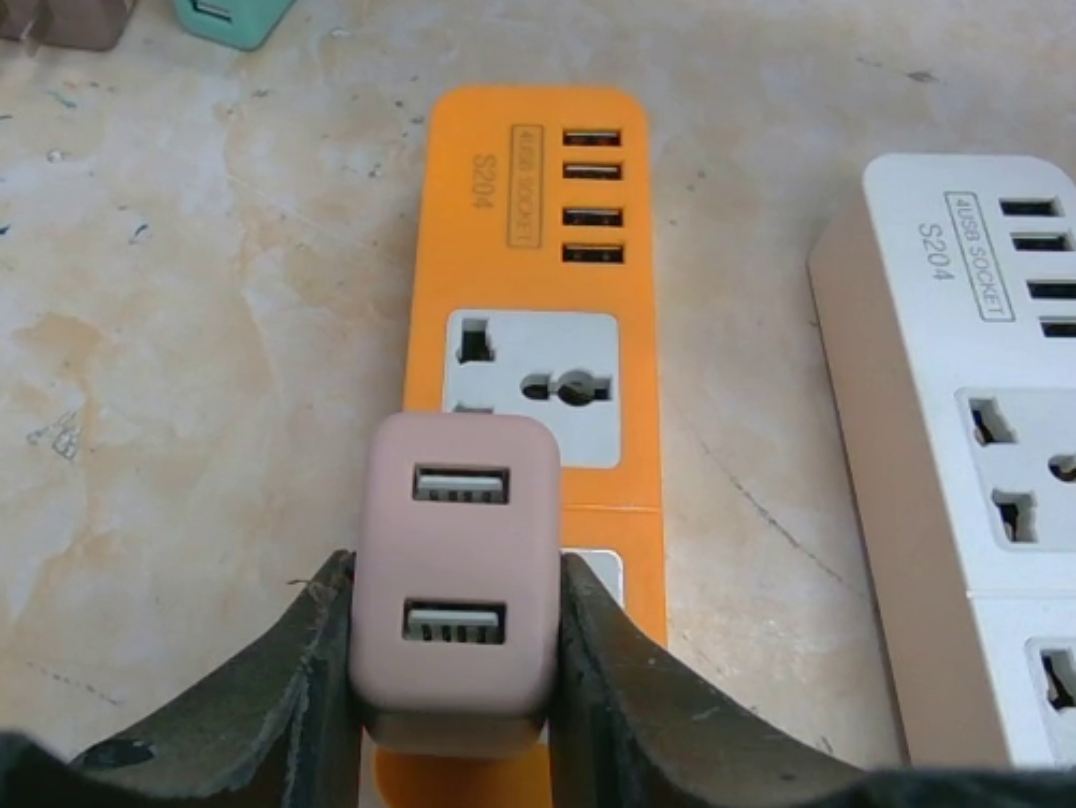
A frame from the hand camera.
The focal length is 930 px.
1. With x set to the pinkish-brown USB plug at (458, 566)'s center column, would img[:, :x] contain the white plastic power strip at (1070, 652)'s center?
no
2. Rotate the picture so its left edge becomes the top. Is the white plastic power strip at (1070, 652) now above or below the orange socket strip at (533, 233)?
below
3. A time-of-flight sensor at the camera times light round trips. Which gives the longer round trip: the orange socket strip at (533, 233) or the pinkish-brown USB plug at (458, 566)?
the orange socket strip
